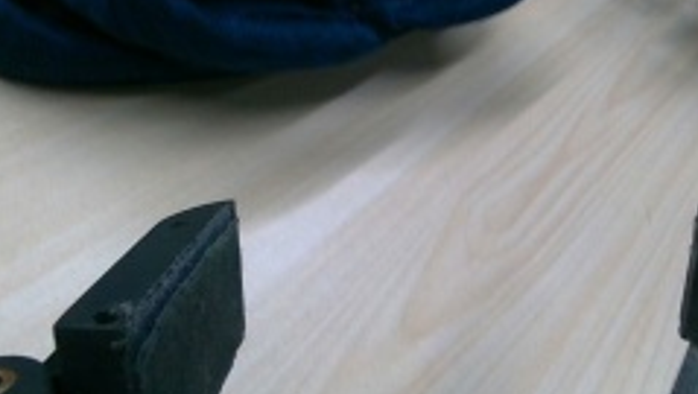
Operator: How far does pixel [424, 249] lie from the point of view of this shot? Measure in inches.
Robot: 7.5 inches
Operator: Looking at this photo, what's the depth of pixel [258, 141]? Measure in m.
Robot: 0.209 meters
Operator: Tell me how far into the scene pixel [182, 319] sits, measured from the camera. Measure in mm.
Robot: 76 millimeters
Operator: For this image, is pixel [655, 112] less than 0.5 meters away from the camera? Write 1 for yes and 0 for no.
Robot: 1
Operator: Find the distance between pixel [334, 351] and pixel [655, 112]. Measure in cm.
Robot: 19.2 centimeters
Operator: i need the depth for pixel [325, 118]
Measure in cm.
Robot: 22.3 centimeters
